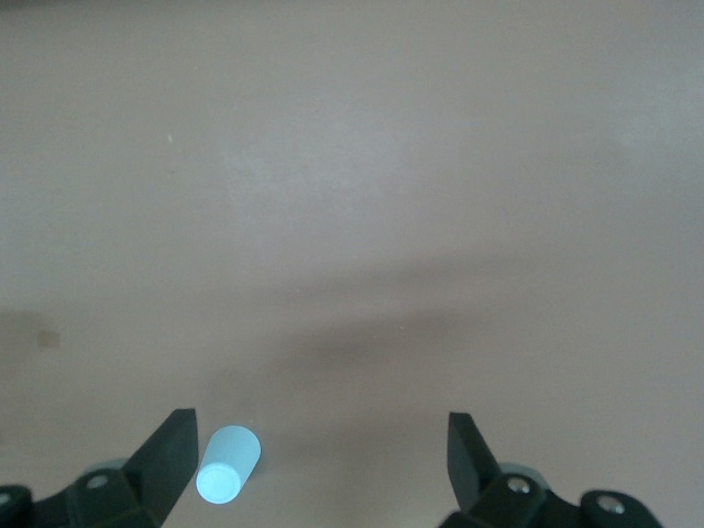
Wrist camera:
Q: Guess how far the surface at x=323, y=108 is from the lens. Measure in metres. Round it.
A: 0.56 meters
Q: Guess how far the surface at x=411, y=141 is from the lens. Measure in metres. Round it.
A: 0.57 meters
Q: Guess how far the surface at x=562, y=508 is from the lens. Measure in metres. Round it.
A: 0.10 meters
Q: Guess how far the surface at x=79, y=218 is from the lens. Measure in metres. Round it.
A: 0.57 meters
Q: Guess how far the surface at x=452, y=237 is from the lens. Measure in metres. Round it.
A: 0.59 meters
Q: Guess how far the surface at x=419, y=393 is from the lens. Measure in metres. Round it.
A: 0.62 meters
